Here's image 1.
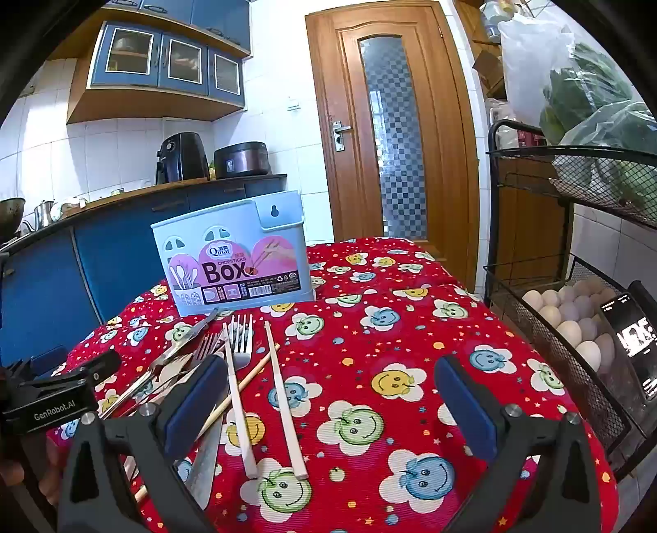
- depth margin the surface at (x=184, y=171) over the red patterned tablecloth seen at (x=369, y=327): 67.5 cm
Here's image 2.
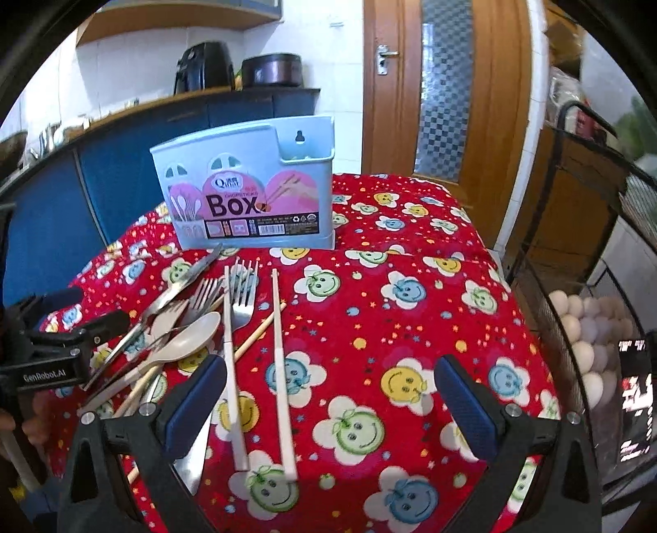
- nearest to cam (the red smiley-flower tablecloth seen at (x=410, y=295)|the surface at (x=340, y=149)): The red smiley-flower tablecloth seen at (x=410, y=295)
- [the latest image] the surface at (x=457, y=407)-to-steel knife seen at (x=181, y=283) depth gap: 13.4 cm
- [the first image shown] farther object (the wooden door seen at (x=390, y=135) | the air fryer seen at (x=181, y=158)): The wooden door
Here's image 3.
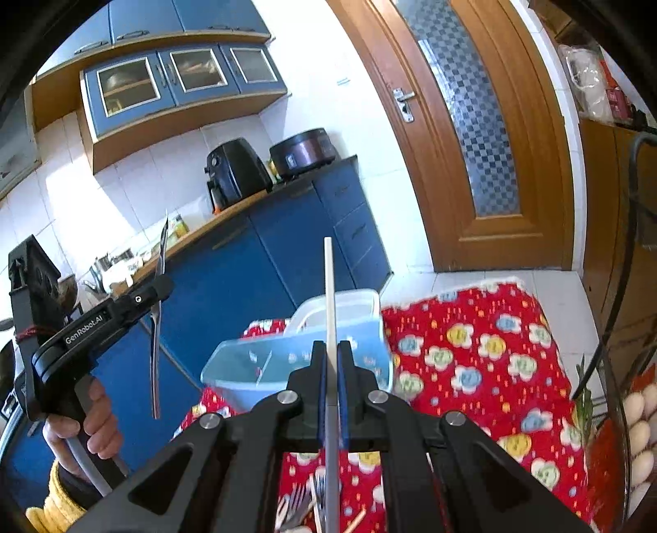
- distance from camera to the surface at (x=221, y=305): 71.7 cm
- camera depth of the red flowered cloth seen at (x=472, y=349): 28.6 cm
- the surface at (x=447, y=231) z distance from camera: 121.9 cm
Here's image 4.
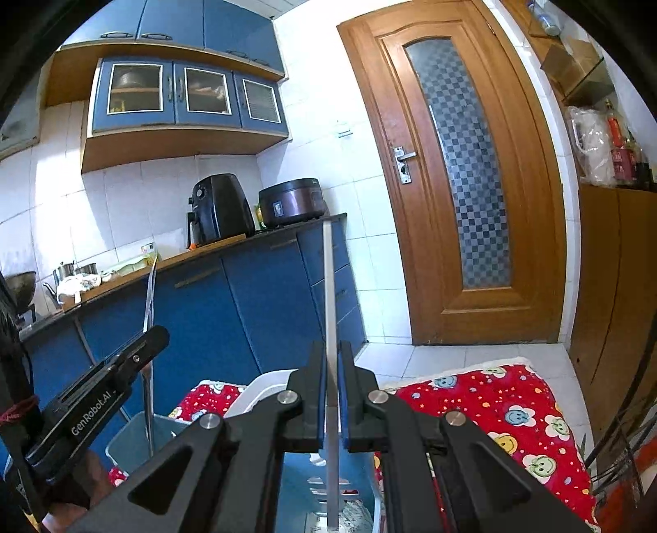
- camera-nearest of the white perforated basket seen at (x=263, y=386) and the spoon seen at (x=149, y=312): The spoon
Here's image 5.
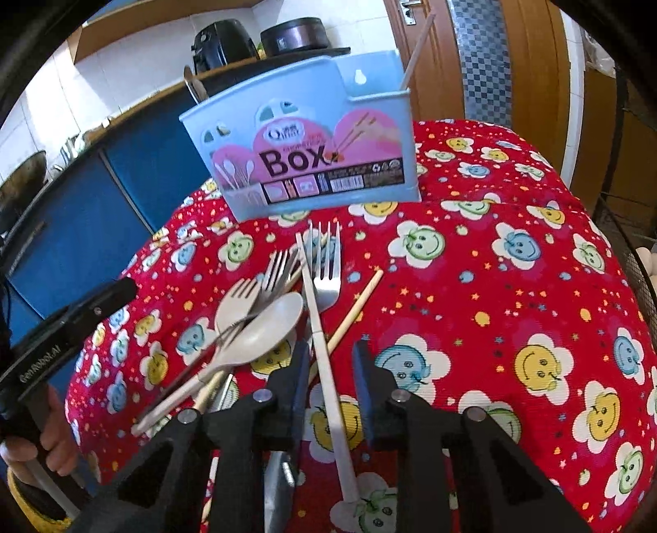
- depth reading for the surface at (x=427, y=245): 15.8 cm
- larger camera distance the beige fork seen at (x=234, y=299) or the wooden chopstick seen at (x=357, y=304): The beige fork
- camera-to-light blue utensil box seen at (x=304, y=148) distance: 17.1 cm
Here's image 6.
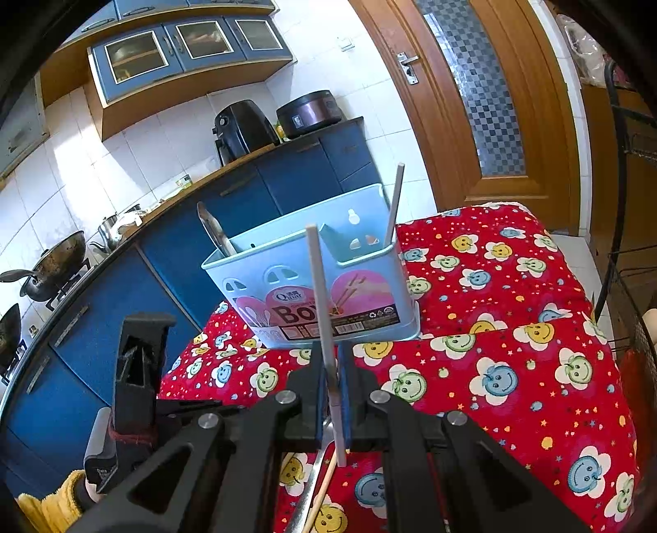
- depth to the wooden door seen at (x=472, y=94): 76.9 cm
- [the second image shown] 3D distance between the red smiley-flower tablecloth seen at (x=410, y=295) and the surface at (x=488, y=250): 140.1 cm
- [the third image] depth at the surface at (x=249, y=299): 80.0 cm
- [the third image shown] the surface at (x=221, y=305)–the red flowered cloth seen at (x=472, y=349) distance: 67.3 cm
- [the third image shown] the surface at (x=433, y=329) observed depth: 34.4 cm
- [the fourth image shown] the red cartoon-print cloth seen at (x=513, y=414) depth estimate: 19.6 cm
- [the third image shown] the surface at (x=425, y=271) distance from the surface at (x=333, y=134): 98.7 cm
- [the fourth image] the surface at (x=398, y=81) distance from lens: 88.0 cm
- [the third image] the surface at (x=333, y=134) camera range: 123.4 cm
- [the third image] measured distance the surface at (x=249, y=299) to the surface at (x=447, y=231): 103.9 cm
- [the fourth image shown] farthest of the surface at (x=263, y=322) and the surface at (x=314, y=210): The surface at (x=314, y=210)
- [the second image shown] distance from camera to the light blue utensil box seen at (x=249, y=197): 21.8 cm
